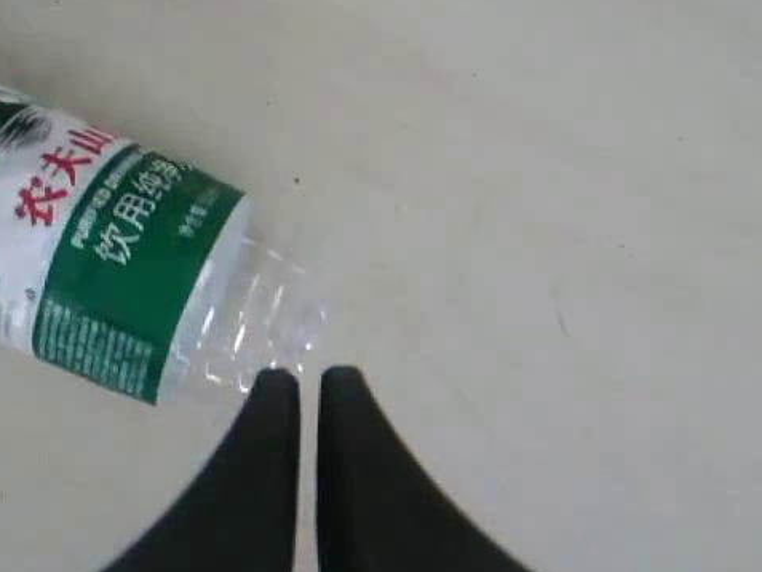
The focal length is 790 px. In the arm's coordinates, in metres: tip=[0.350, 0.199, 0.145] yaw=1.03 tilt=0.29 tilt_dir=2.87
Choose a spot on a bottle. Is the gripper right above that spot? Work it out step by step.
Bottle: pixel (85, 248)
Spot straight below the gripper: (342, 272)
Offset right in the picture: about -0.072 m
Offset up in the picture: about 0.014 m
Picture right, in the arm's axes = (cos(yaw), sin(yaw)) = (cos(1.03), sin(1.03)) = (0.515, 0.857)
Picture up, in the arm's axes = (-sin(yaw), cos(yaw)) = (-0.857, 0.515)
Move = offset right * picture right + offset up * picture up = -0.072 * (0.515, 0.857) + 0.014 * (-0.857, 0.515) = (-0.049, -0.054) m
Goal = tip + move = (0.350, 0.199) + (-0.049, -0.054) = (0.301, 0.145) m
Distance to move = sqrt((-0.049)^2 + (-0.054)^2) = 0.073 m
Lined up (within 0.02 m)? 0.073 >= 0.02, so no
